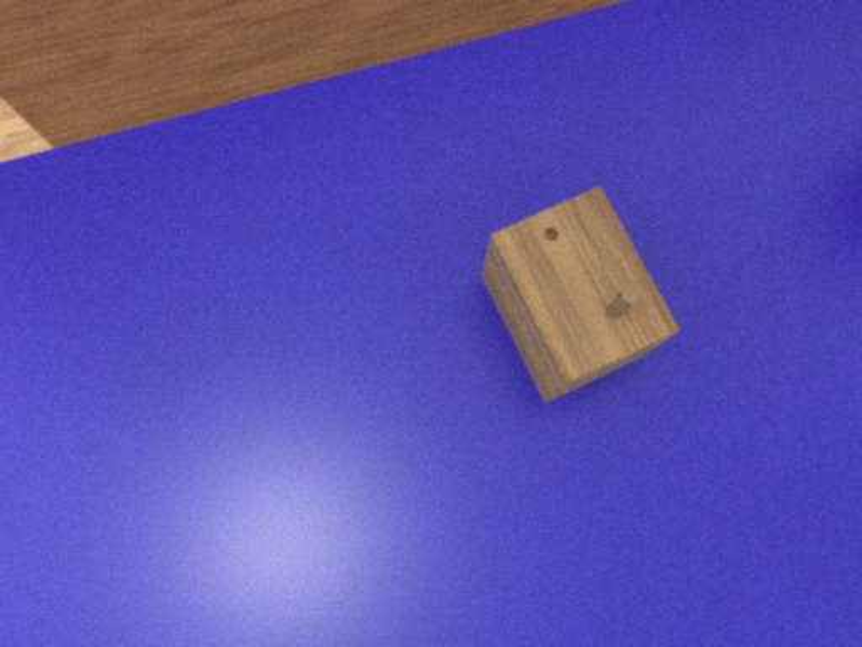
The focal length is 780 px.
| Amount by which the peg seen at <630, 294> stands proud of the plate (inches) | 1.2 inches |
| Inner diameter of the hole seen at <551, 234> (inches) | 0.3 inches |
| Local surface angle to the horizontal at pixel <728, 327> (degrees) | 0 degrees |
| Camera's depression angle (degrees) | 77 degrees |
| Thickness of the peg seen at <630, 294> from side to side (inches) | 0.3 inches |
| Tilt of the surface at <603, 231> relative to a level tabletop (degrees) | 0 degrees |
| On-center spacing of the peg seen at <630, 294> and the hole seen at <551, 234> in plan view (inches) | 1.8 inches |
